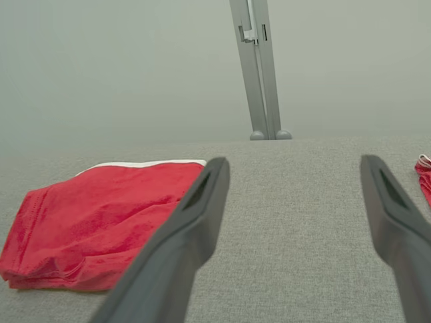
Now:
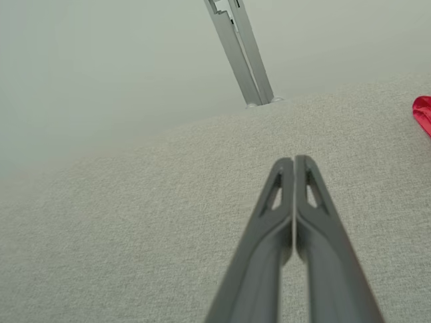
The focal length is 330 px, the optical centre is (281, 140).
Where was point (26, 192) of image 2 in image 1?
[23, 182]
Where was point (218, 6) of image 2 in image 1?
[246, 35]
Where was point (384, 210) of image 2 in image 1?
[384, 280]
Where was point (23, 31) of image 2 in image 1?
[51, 18]
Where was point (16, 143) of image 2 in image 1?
[14, 122]
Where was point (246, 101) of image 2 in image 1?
[253, 128]
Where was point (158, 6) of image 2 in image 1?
[189, 24]
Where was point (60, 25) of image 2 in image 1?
[89, 21]
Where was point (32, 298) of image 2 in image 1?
[16, 300]
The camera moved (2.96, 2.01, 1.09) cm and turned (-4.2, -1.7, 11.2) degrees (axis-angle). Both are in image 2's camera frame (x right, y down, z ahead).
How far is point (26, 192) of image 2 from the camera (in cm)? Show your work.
In image 1: (23, 182)
Lens distortion: too large to triangulate
Depth by eye ~ 48.8 cm
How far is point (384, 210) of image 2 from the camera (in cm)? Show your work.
In image 1: (384, 280)
Lens distortion: small
Without the rotation = (384, 280) rotated by (4.2, 1.7, -11.2) degrees = (415, 231)
Disparity in x = 415 - 384 = 31 px
Pixels from centre = 415 - 281 = 134 px
Depth = (focal length * move right - pixels from centre * move ahead) / disparity = (330 * 2.96 - 134 * 1.09) / 31 = (976.8 - 146.06) / 31 = 830.74 / 31 = 26.8 cm
